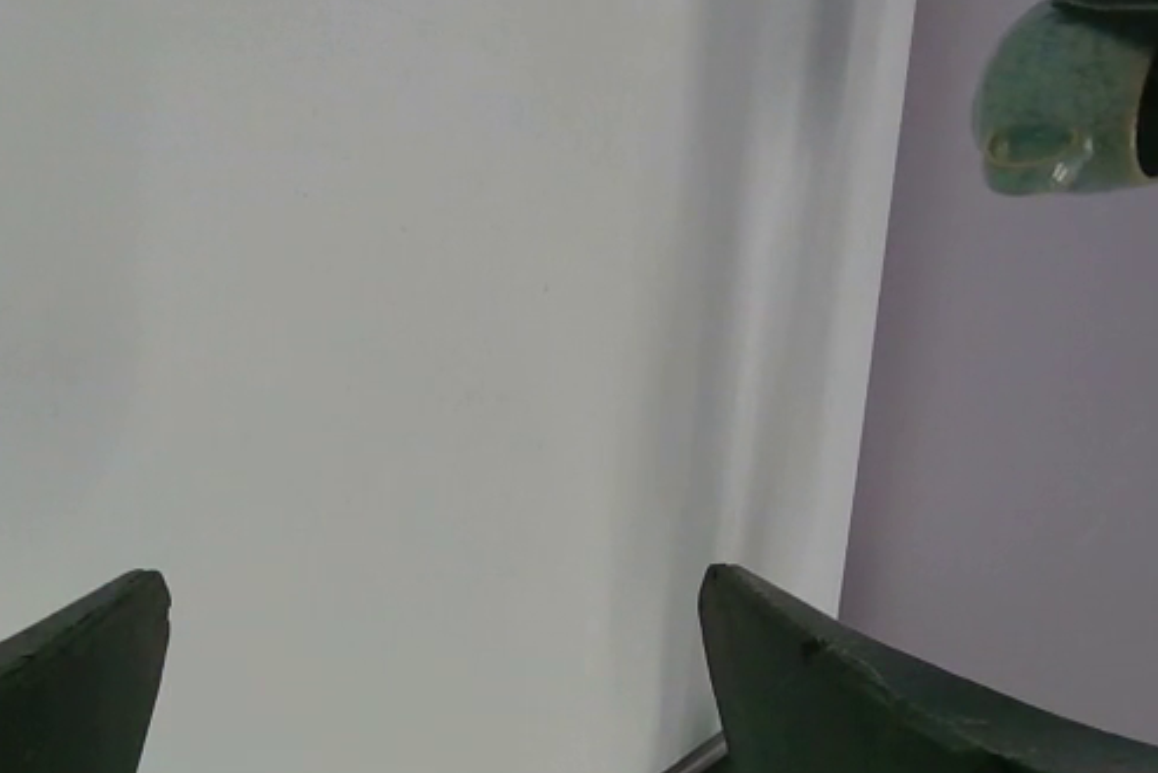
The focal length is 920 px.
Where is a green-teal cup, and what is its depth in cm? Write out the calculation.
Location: (1069, 92)
Opposite edges: (1045, 6), (1087, 191)
Size in pixels = sqrt((1087 - 1045)**2 + (191 - 6)**2) = 190 px
Real size ~ 9.9 cm
Distance = focal length * real size / size in pixels = 920 * 9.9 / 190 = 47.9 cm
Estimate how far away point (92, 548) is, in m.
0.251
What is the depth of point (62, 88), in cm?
22.6
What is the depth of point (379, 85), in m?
0.304
